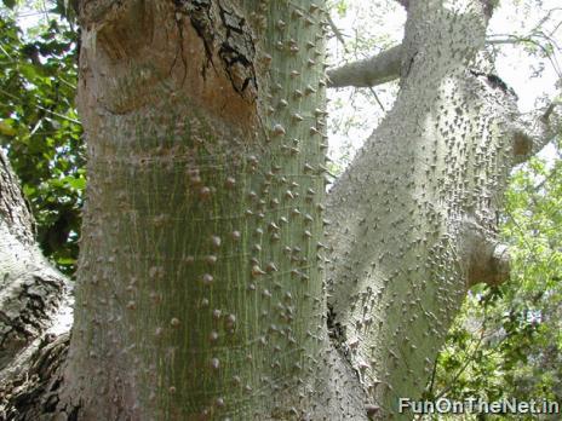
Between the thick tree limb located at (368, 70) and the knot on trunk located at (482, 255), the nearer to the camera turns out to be the knot on trunk.
